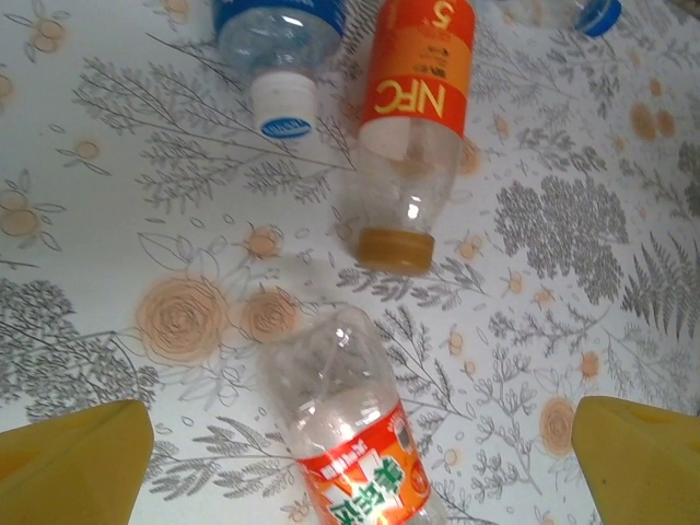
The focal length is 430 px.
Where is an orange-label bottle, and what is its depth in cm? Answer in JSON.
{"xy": [423, 41], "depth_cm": 21.5}
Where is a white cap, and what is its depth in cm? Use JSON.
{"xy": [282, 95], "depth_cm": 19.3}
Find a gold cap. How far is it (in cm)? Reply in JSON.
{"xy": [387, 251], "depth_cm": 21.2}
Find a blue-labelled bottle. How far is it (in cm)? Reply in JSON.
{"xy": [276, 43], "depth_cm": 19.3}
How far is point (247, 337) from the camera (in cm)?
21.2
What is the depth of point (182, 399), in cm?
19.5
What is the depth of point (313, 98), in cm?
20.4
